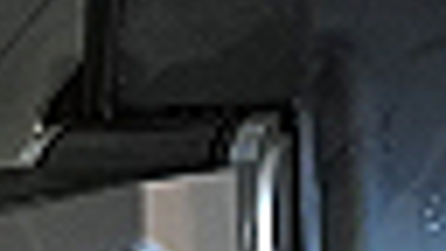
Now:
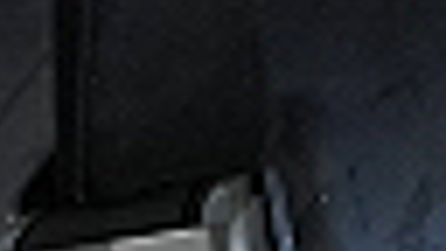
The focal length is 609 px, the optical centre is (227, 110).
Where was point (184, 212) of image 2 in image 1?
[212, 149]
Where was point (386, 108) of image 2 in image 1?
[432, 60]
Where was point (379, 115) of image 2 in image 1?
[423, 66]
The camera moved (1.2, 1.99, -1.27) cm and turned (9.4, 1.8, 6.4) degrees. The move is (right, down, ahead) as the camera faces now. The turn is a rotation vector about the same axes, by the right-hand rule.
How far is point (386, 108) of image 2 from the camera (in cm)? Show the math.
Match in image 1: (432, 60)
Lens distortion: small
Without the rotation = (432, 60) rotated by (-9.4, -1.8, -6.4) degrees = (409, 139)
Shift in y = 139 − 108 = 31 px
Pixels from centre = 139 − 110 = 29 px
Depth = (focal length × move down − pixels from centre × move ahead) / shift = (609 × 1.99 − 29 × (-1.27)) / 31 = (1211.91 − (-36.83)) / 31 = 1248.74 / 31 = 40.3 cm
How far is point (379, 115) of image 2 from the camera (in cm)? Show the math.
Match in image 1: (423, 66)
Lens distortion: small
Without the rotation = (423, 66) rotated by (-9.4, -1.8, -6.4) degrees = (401, 146)
Shift in y = 146 − 115 = 31 px
Pixels from centre = 146 − 110 = 36 px
Depth = (focal length × move down − pixels from centre × move ahead) / shift = (609 × 1.99 − 36 × (-1.27)) / 31 = (1211.91 − (-45.72)) / 31 = 1257.63 / 31 = 40.6 cm
